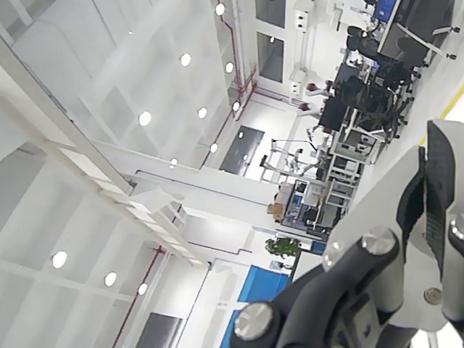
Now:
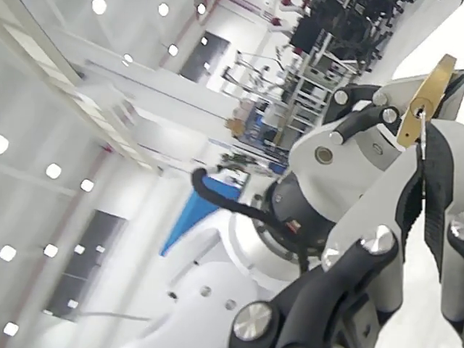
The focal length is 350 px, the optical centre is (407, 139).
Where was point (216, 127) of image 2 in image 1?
[259, 214]
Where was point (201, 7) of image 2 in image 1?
[235, 105]
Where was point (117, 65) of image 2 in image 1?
[165, 170]
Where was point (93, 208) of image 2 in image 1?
[149, 311]
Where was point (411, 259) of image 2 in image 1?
out of view
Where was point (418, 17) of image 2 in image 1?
[436, 79]
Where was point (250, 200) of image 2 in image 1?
hidden
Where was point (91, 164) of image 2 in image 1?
[146, 268]
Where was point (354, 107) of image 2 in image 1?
hidden
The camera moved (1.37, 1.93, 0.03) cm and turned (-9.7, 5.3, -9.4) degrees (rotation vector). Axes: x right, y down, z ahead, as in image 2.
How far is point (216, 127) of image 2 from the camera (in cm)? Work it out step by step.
In image 1: (259, 214)
Lens distortion: too large to triangulate
Depth by eye ~ 451.8 cm
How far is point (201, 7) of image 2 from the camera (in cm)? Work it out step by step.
In image 1: (235, 105)
Lens distortion: too large to triangulate
Depth by eye ~ 565.3 cm
